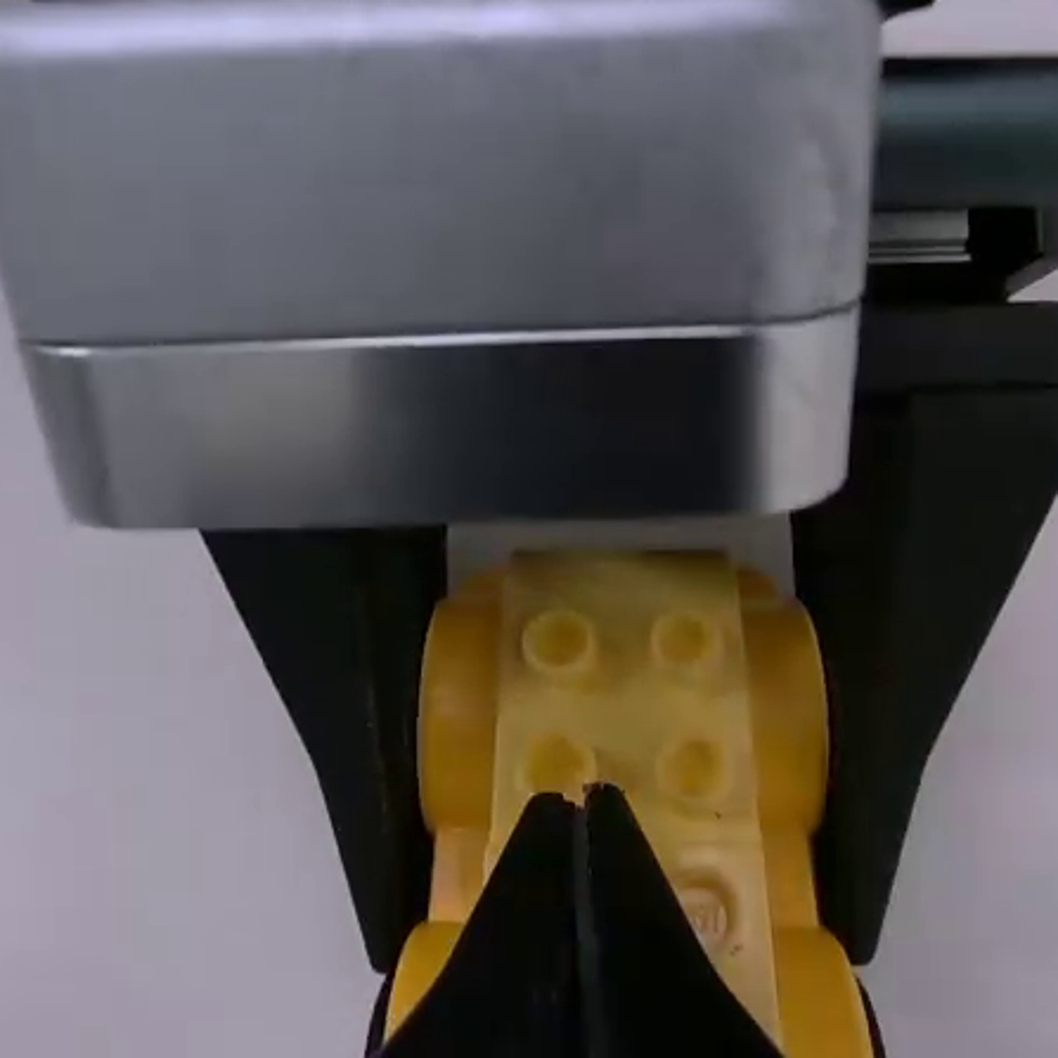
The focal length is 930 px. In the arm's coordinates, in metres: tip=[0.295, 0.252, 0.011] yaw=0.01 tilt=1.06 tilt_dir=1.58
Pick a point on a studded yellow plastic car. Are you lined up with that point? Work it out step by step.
Studded yellow plastic car: at (621, 715)
Spot straight below the gripper: (581, 934)
Gap right in the picture ≈ 0.005 m
Gap up in the picture ≈ 0.014 m
Picture right, in the arm's axes = (cos(yaw), sin(yaw)) = (cos(0.01), sin(0.01)) = (1.000, 0.010)
Picture up, in the arm's axes = (-sin(yaw), cos(yaw)) = (-0.010, 1.000)
Move = gap right · picture right + gap up · picture up = 0.005 · (1.000, 0.010) + 0.014 · (-0.010, 1.000) = (0.005, 0.014) m
New position = tip + move = (0.295, 0.252) + (0.005, 0.014) = (0.300, 0.266) m
Length of the move = √(0.005² + 0.014²) = 0.015 m
Lined up (within 0.02 m)? 0.015 < 0.02, so yes
